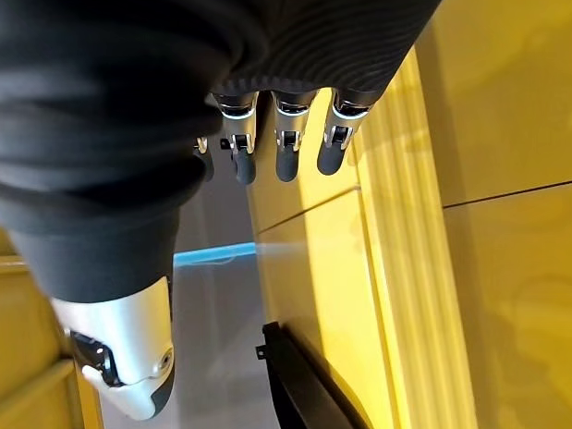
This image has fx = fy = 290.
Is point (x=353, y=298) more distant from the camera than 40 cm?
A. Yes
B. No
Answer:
B. No
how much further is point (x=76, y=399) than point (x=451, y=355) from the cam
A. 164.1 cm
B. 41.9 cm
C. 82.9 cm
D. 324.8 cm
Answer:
B. 41.9 cm
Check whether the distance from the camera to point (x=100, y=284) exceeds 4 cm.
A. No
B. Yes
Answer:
B. Yes
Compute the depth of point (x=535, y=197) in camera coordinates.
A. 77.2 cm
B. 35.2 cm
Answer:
B. 35.2 cm
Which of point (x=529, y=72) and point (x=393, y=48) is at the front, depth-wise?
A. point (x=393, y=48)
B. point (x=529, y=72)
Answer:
A. point (x=393, y=48)
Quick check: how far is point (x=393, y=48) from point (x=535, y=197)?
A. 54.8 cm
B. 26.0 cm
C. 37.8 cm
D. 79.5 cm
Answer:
C. 37.8 cm
